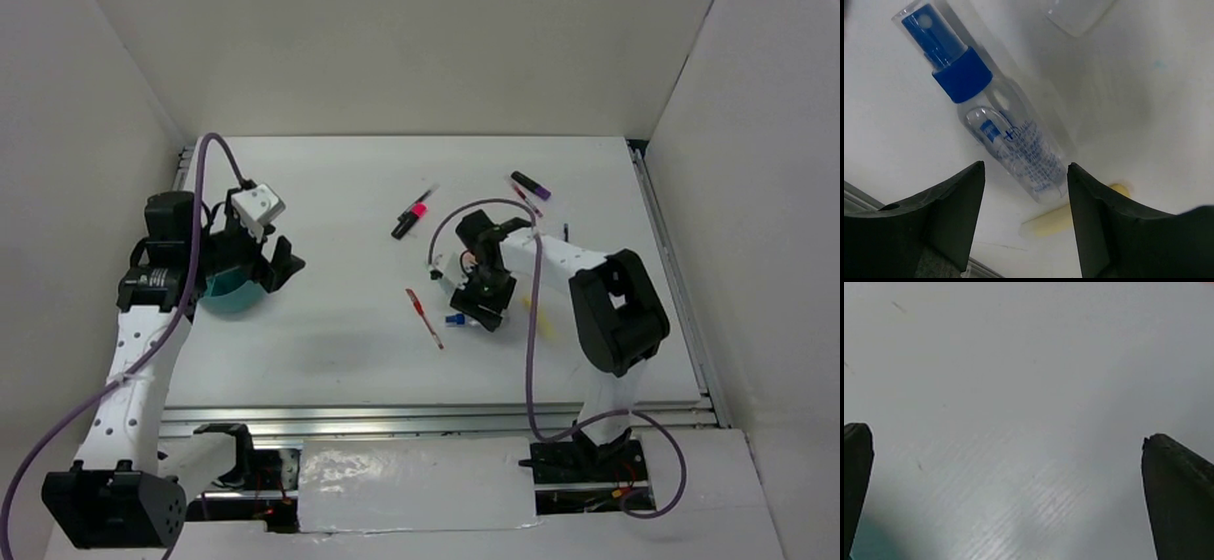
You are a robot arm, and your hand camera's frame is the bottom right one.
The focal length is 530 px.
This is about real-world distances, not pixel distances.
Going straight from point <1057, 402> to point <923, 446> covers 10.9 centimetres.
Point <923, 446> appears at a camera distance of 40.8 centimetres.
The Euclidean distance from point <950, 530> to point <975, 387> measures 10.9 centimetres.
